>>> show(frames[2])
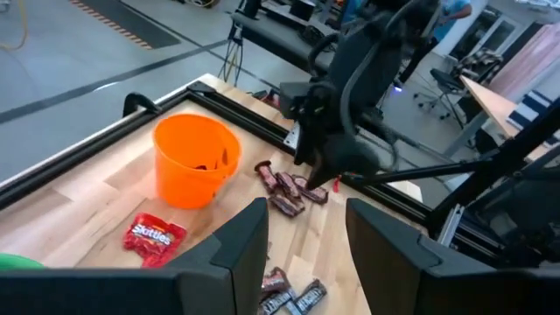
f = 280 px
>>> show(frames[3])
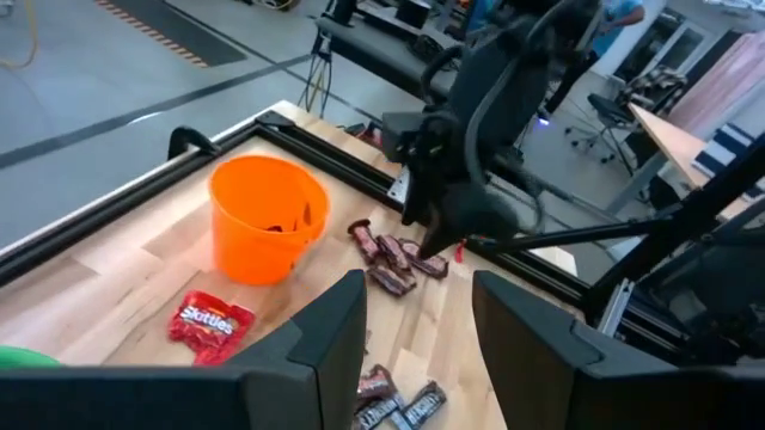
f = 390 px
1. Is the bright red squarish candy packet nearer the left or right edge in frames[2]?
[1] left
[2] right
[1] left
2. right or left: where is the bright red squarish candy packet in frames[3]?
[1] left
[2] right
[1] left
